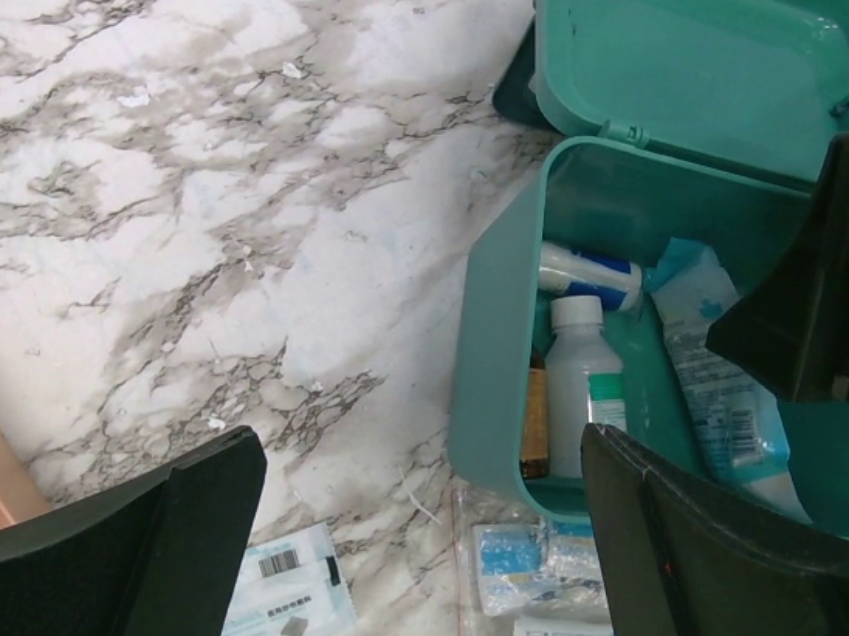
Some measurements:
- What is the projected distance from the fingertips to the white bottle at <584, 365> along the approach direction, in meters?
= 0.128
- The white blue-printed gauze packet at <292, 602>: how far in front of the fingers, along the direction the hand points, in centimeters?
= 2.5
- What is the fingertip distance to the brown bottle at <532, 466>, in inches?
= 7.0
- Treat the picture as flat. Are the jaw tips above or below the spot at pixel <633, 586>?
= above
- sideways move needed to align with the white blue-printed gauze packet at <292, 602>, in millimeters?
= left by 75
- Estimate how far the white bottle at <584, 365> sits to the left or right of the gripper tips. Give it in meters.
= right by 0.081
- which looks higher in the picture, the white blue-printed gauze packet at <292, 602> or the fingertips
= the fingertips
